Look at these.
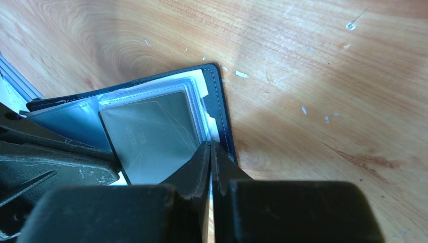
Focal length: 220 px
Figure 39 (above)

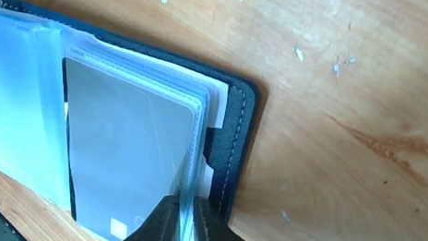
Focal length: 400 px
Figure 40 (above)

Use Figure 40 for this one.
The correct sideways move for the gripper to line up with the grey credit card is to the left.
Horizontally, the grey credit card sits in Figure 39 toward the left.
